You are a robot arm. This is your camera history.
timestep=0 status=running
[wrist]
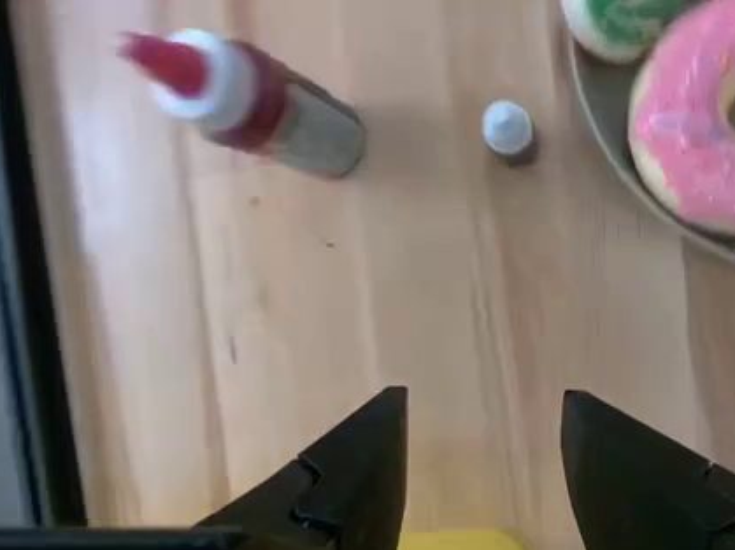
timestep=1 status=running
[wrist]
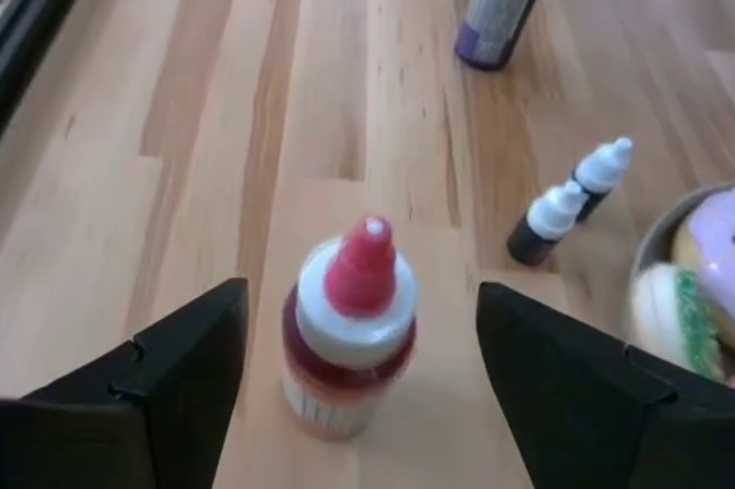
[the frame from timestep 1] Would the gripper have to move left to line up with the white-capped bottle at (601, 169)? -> No.
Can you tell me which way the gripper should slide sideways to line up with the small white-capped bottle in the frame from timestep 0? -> Right.
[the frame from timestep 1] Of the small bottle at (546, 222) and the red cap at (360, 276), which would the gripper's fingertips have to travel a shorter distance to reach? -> The red cap.
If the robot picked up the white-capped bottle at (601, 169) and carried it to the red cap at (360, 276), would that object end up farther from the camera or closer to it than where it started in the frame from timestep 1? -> Closer.
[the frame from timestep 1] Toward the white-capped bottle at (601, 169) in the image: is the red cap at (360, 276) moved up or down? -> Up.
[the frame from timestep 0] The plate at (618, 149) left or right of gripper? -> Right.
